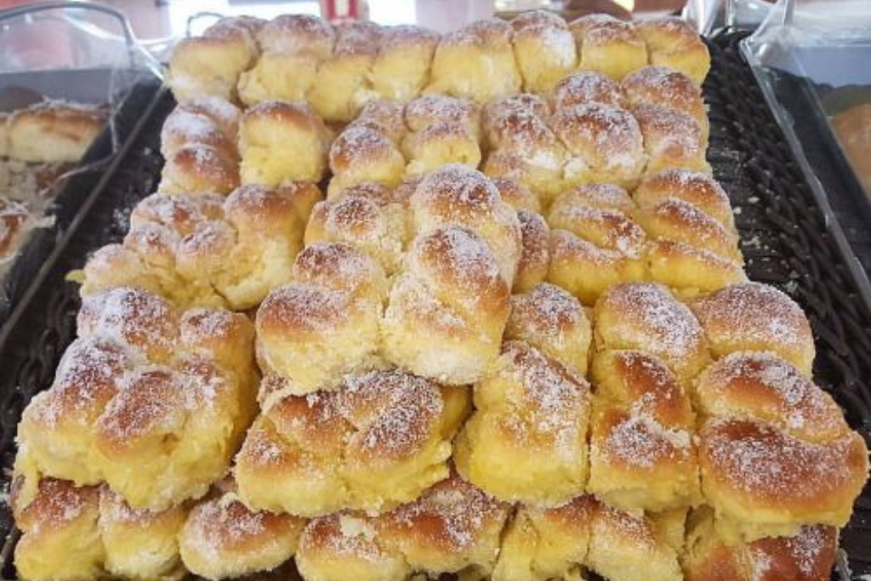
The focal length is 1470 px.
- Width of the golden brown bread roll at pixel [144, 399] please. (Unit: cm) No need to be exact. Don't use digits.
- Eleven centimetres
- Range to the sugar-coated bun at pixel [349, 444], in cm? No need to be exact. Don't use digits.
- Sixty-nine centimetres
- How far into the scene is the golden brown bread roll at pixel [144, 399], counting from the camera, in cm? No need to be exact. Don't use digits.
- Seventy centimetres
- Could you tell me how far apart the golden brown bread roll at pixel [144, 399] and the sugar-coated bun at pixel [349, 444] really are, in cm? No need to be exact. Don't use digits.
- Ten centimetres
